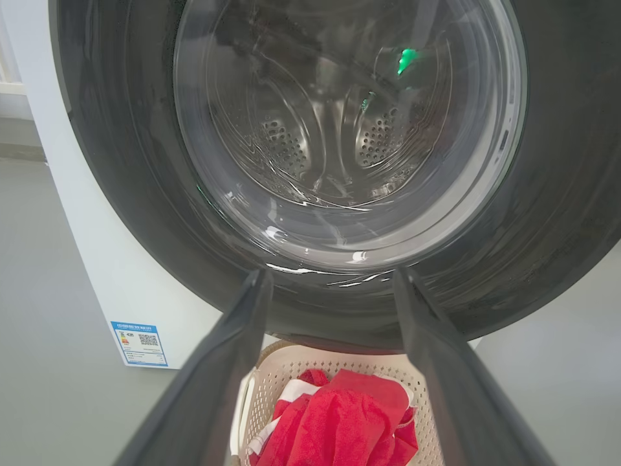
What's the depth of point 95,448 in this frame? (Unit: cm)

47.7 centimeters

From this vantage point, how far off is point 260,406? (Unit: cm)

44.2 centimeters

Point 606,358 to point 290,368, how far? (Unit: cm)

76.4 centimeters

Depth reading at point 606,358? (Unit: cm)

68.7 centimeters

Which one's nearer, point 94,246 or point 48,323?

point 94,246

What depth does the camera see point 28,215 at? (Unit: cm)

90.3 centimeters

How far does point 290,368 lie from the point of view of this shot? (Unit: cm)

50.0 centimeters

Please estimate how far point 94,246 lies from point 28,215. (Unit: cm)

71.0 centimeters

